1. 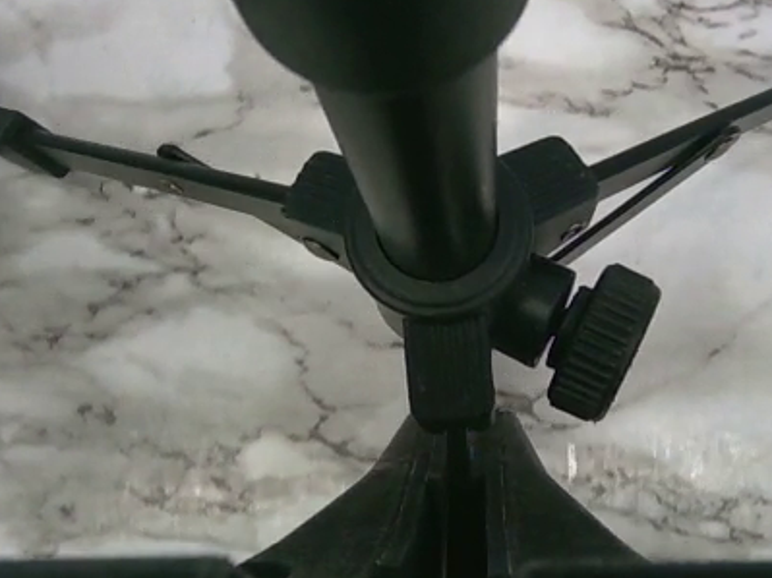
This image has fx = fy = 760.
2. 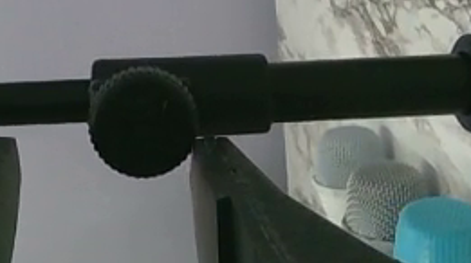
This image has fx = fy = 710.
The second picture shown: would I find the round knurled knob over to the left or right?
left
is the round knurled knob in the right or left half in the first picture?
right
